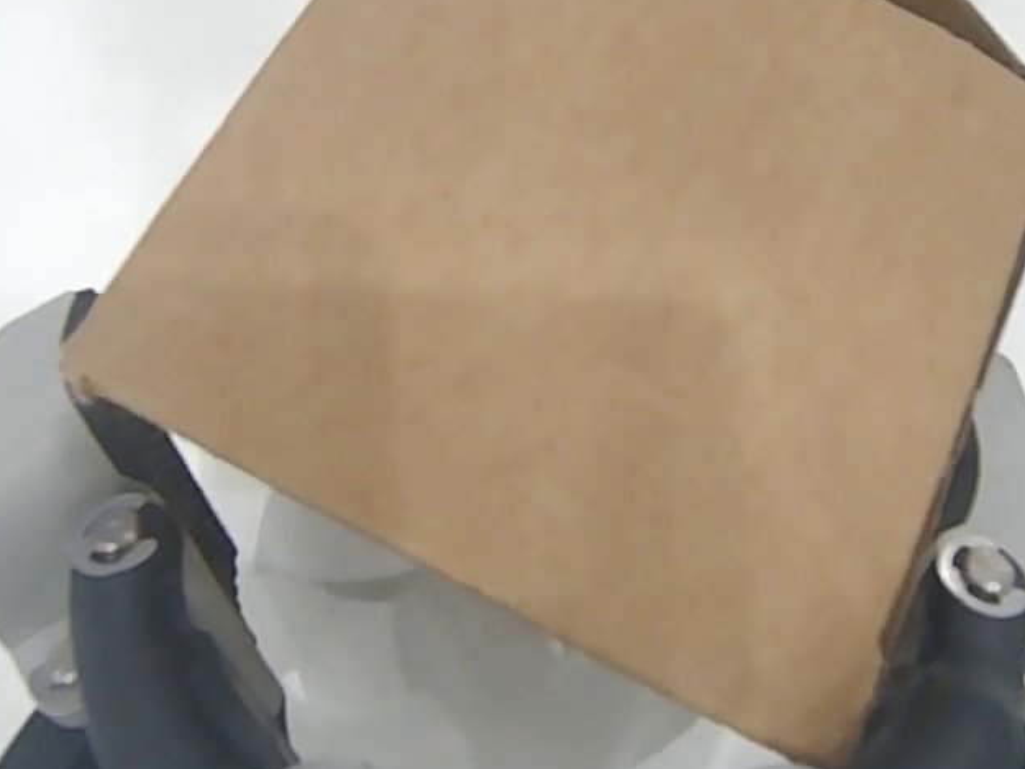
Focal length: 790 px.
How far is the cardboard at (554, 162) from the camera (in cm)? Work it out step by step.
Physical span ≈ 8.1 cm
Endpoints: (294, 28), (977, 380)
Span in the image = √((977 - 294)² + (380 - 28)²) = 768 px
Distance = focal length · physical span / span in the image = 790 · 8.1 / 768 = 8.3 cm
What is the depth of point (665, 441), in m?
0.07
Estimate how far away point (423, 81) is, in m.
0.08
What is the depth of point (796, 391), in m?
0.08
